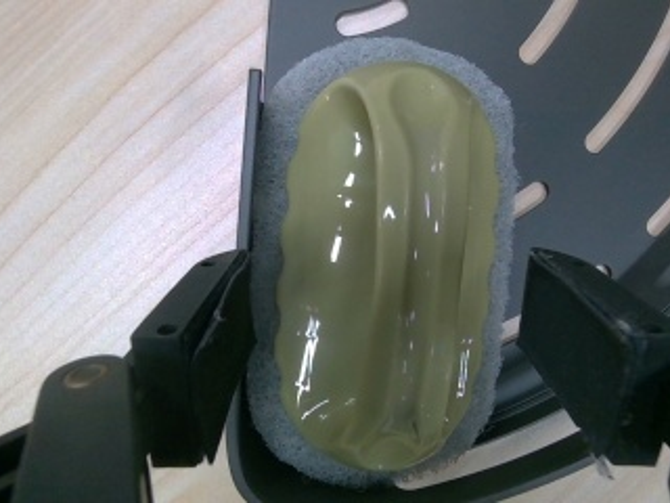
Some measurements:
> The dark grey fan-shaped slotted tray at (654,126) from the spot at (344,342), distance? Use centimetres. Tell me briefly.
Looks like 14.3 centimetres.
